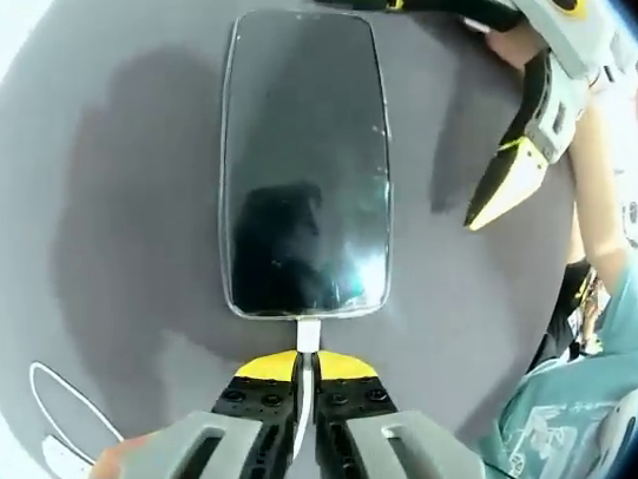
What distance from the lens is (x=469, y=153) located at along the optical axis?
0.129 m

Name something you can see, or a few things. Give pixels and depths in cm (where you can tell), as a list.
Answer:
- dark table (96, 192): 9.1 cm
- white cable plug (307, 336)

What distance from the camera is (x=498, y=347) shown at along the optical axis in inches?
5.98

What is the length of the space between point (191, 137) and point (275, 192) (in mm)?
50

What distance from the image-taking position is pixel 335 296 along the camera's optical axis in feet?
0.373

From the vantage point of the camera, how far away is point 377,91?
0.112m

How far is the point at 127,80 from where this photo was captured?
87 millimetres

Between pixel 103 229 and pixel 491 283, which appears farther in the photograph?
pixel 491 283

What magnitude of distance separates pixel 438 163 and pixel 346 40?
8.7 cm

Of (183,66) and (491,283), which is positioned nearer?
(183,66)

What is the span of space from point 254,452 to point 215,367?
0.274ft

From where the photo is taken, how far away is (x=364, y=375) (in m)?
0.082

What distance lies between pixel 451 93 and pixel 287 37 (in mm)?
105

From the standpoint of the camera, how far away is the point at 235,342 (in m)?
0.112

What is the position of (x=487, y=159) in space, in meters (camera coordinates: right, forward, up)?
(0.114, 0.133, 0.053)

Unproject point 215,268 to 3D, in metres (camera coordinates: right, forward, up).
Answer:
(-0.048, 0.108, -0.013)

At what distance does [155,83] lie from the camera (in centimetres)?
9.2
